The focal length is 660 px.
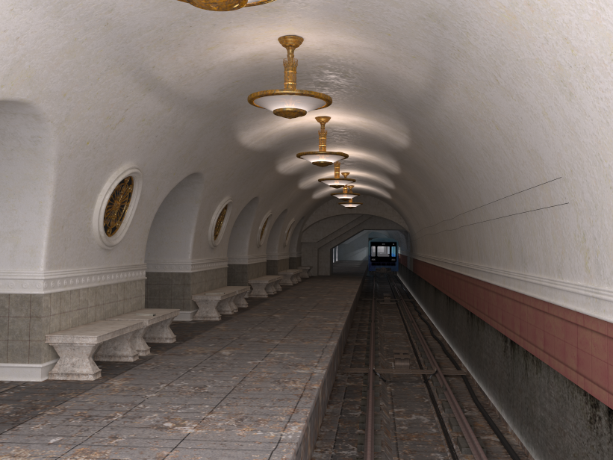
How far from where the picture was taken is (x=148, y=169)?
9.83m

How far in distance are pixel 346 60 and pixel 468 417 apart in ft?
18.3

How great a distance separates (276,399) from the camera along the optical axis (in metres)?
6.72

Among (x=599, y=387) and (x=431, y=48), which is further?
(x=431, y=48)

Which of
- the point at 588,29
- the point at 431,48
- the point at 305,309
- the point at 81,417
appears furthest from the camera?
the point at 305,309

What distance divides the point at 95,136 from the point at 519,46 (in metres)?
4.93

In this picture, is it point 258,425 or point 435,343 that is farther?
point 435,343

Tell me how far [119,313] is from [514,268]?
18.6 feet

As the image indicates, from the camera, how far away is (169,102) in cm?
871

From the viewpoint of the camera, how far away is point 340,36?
7.60 metres

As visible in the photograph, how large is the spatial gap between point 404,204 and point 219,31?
18197 mm

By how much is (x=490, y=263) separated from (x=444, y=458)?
3.38 metres

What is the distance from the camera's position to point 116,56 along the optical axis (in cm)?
675

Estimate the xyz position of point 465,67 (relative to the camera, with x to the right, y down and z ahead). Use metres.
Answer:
(1.58, -1.61, 6.47)

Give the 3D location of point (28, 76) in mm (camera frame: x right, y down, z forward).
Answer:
(-2460, -1362, 5938)

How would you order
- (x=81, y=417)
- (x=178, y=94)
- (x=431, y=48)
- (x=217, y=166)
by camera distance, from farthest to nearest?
(x=217, y=166), (x=178, y=94), (x=431, y=48), (x=81, y=417)

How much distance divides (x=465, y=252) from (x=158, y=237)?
246 inches

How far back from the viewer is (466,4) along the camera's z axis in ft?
16.9

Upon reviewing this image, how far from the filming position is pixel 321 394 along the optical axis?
24.8ft

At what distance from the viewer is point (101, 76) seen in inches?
271

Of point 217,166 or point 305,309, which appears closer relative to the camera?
point 217,166

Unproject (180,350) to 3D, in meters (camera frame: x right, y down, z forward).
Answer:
(-1.83, 1.75, 9.75)

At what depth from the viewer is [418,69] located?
7.63m
